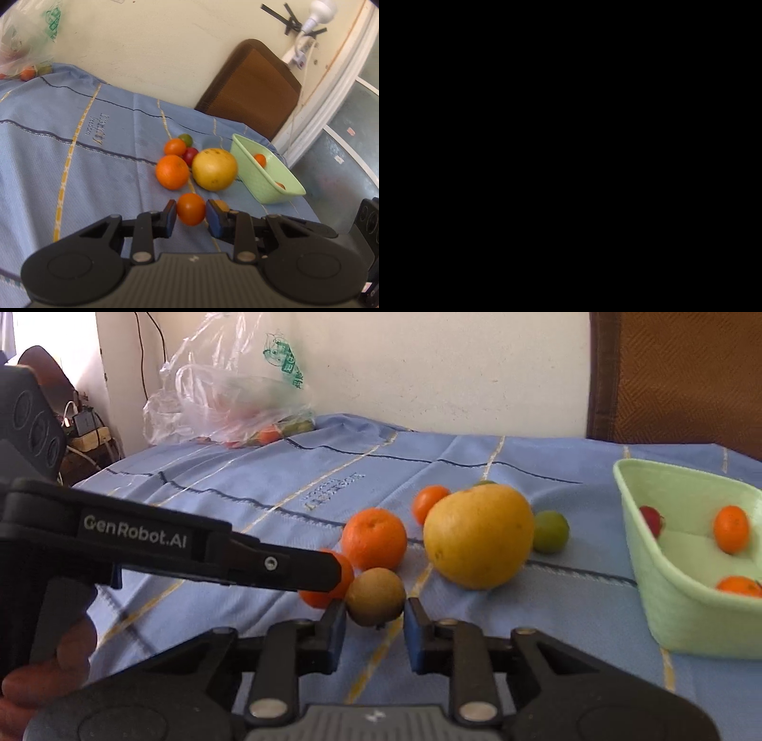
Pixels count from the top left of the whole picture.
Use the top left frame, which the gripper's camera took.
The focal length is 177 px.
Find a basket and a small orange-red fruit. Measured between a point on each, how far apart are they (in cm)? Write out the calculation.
Basket: pixel (267, 180), depth: about 27.1 cm
Small orange-red fruit: pixel (191, 209), depth: about 13.7 cm
Difference in the image plane: about 12.4 cm
Depth difference = 27.1 - 13.7 = 13.4 cm
Total distance = sqrt(difference in the image plane^2 + depth difference^2) = sqrt(12.4^2 + 13.4^2) = 18.3 cm
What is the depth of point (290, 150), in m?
0.673
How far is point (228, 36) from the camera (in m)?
0.366
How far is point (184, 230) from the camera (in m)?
0.171
